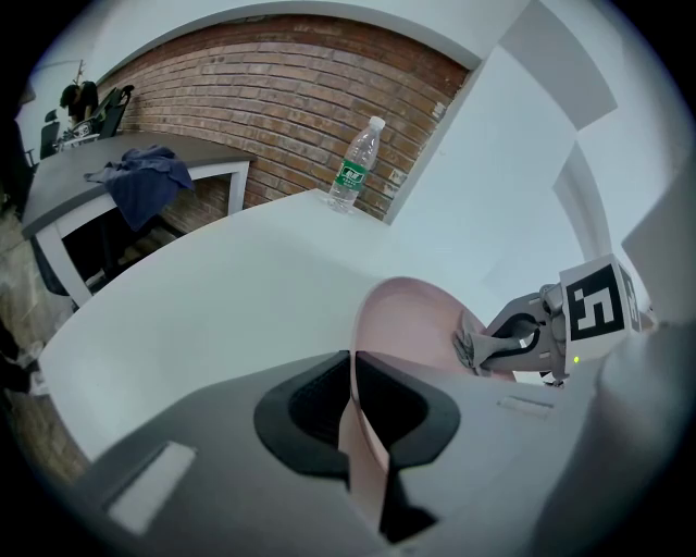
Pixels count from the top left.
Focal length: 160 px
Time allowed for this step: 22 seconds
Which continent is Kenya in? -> Kenya is in Africa.
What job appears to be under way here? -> The pink dish seems to be getting wiped with a cloth.
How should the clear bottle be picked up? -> Grip it gently around the middle so the thin plastic doesn't crush, and keep it upright.
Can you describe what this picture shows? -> A gripper holds a pink dish above a white table while a second gripper presses a grey cloth against it, with a clear bottle and a brick wall behind.
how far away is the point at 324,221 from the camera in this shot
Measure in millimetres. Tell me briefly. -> 309 mm or so.
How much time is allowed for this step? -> The step is allowed 22 seconds.
